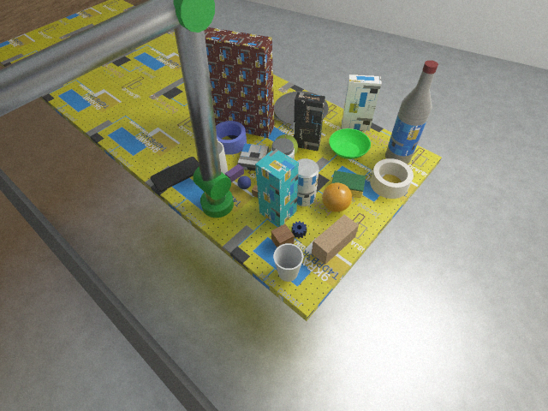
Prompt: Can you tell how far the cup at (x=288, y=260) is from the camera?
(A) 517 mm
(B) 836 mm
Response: B

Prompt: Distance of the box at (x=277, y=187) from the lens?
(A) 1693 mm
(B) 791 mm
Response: B

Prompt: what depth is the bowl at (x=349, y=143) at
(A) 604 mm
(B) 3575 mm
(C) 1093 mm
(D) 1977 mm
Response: C

